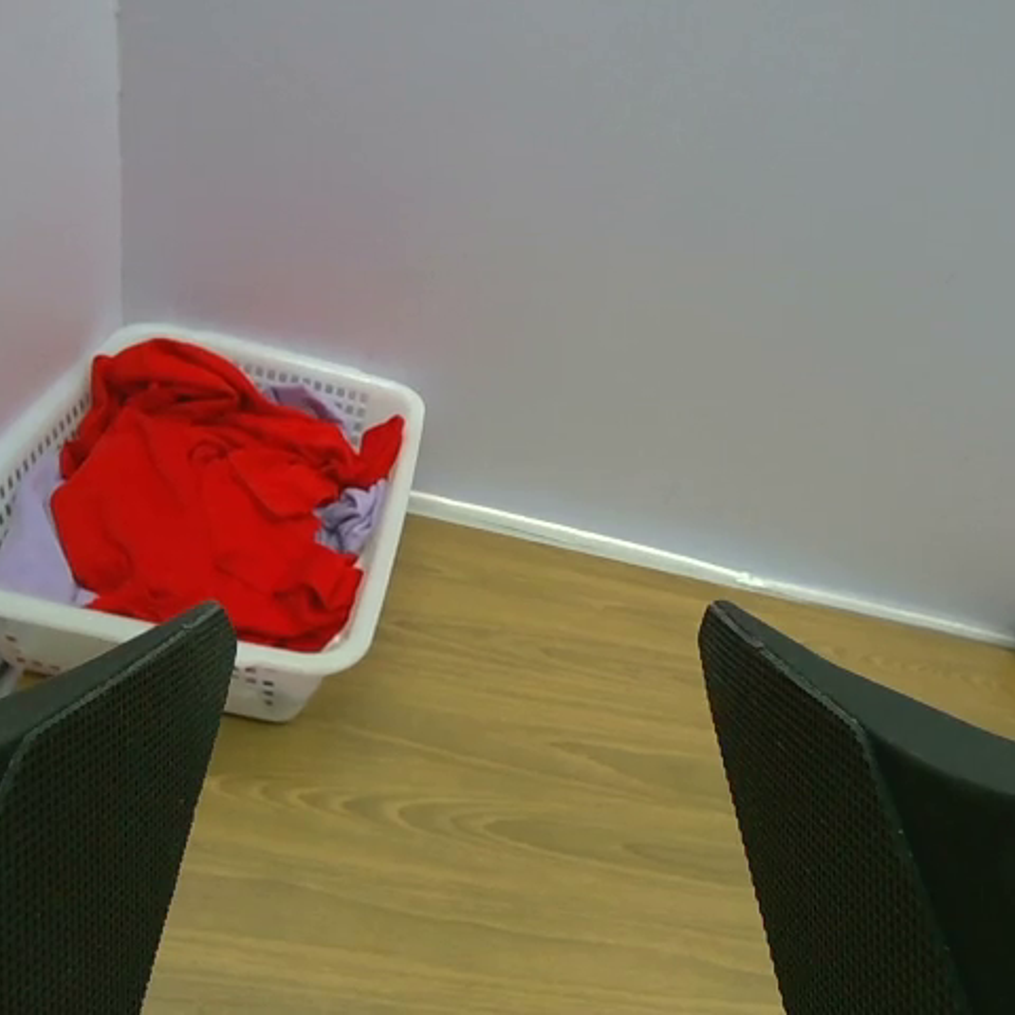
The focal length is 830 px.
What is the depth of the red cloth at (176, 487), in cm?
58.3
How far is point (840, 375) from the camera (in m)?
0.714
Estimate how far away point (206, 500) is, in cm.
56.2
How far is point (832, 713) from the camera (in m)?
0.093
